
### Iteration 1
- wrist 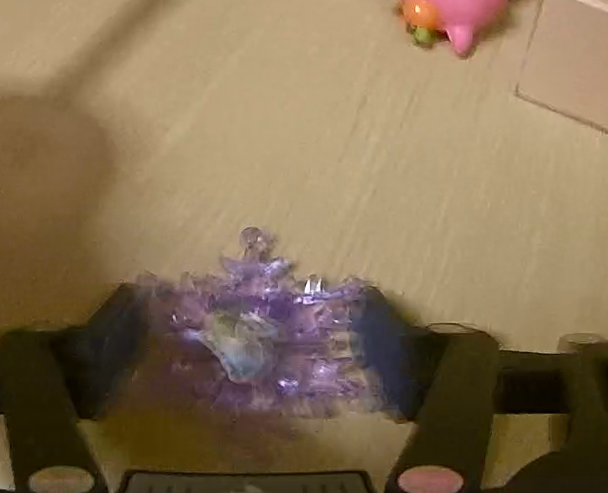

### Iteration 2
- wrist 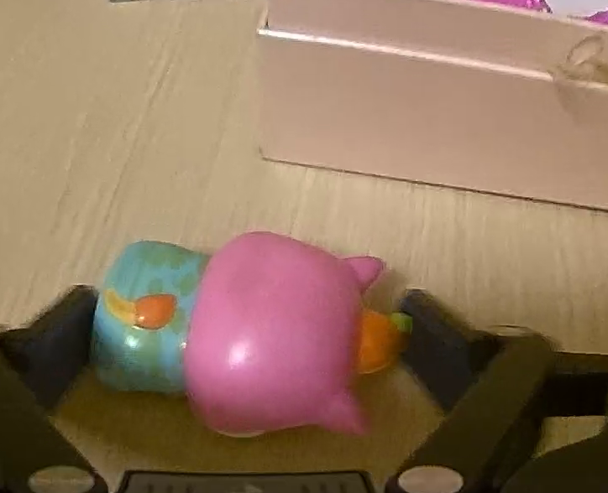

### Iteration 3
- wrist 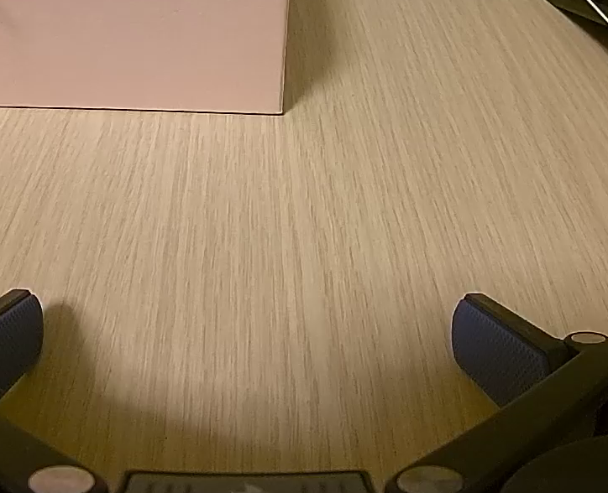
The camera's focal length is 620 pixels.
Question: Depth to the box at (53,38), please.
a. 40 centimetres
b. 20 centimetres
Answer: b. 20 centimetres

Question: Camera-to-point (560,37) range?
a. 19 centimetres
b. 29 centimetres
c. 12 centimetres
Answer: b. 29 centimetres

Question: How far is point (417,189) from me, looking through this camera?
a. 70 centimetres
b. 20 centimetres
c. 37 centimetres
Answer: b. 20 centimetres

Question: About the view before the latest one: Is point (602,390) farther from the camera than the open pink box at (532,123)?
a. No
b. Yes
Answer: a. No

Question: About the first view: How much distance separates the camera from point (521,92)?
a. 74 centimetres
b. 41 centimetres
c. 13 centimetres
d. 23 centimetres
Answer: d. 23 centimetres

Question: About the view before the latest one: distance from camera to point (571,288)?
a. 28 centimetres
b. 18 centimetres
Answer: b. 18 centimetres

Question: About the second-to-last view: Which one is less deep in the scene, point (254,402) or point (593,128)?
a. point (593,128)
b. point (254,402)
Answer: b. point (254,402)

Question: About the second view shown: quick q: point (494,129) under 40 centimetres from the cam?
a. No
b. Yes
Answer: b. Yes

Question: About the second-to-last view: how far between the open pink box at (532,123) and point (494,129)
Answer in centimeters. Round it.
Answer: 1 centimetre

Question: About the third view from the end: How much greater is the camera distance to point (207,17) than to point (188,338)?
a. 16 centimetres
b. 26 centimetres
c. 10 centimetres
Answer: c. 10 centimetres

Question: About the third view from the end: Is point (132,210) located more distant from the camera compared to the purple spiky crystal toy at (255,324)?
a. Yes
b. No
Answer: a. Yes

